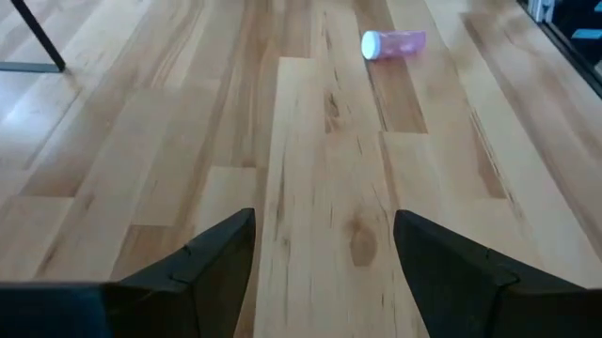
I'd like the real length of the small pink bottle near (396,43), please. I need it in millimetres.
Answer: 68 mm.
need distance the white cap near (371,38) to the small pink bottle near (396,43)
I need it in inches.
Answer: 1.1 in.
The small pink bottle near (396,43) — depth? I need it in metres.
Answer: 0.309 m.
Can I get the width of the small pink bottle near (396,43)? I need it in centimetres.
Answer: 2.4 cm.
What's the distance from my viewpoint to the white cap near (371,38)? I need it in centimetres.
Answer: 30.2 cm.
